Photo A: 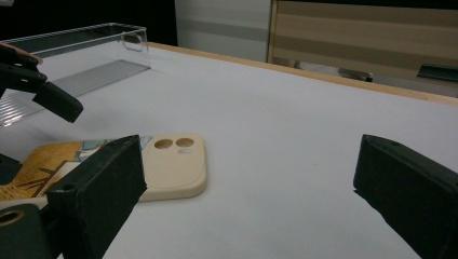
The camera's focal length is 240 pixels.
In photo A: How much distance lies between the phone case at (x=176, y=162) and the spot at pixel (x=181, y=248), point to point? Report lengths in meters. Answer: Roughly 0.078 m.
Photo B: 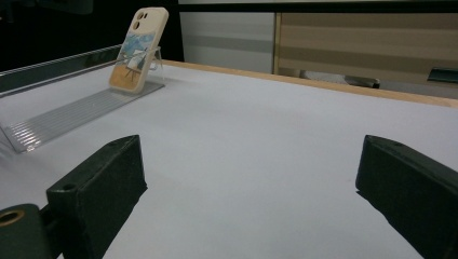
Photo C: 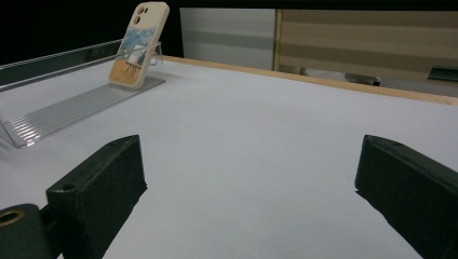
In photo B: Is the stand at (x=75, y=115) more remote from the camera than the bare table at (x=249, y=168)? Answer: Yes.
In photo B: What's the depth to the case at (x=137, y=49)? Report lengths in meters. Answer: Roughly 0.418 m.
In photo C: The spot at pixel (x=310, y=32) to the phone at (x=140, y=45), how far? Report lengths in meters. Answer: Roughly 1.190 m.
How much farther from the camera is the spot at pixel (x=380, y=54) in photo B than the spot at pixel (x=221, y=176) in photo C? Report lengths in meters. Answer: 0.992 m.
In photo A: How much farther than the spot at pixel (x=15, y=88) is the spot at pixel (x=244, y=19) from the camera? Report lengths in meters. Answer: Roughly 1.258 m.
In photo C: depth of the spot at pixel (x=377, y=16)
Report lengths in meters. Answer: Roughly 1.144 m.
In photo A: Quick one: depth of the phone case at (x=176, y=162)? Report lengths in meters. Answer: Roughly 0.215 m.
